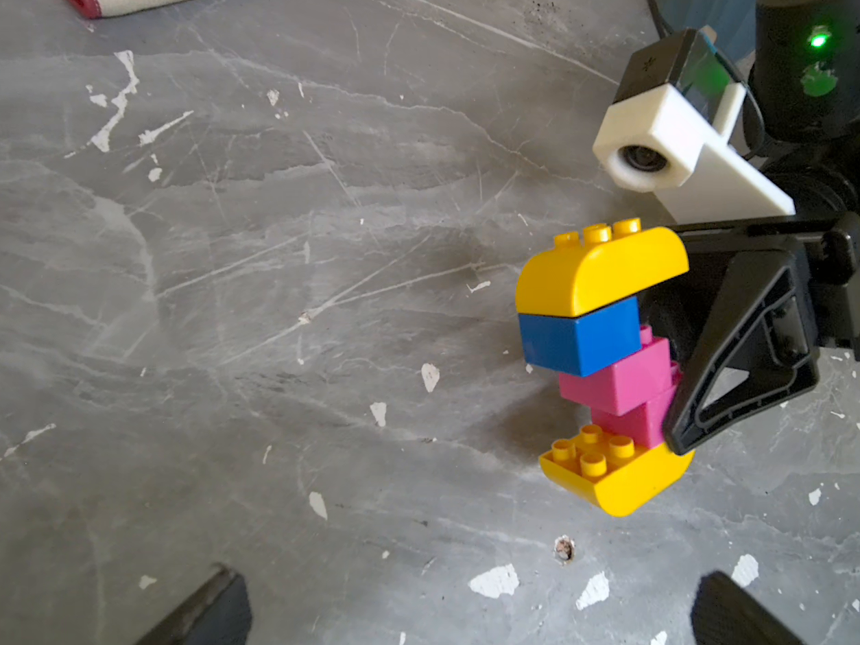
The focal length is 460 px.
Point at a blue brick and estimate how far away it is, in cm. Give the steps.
Position in the image: (577, 339)
Opposite edges: (523, 350), (640, 331)
Span in the image = sqrt((640 - 523)^2 + (350 - 331)^2) = 119 px
True span: about 4.3 cm
Distance = focal length * true span / span in the image = 460 * 4.3 / 119 = 16.6 cm
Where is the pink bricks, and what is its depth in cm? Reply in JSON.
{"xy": [615, 387], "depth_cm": 16.9}
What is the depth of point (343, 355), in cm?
21.3
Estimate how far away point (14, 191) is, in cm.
19.3
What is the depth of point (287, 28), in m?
0.27
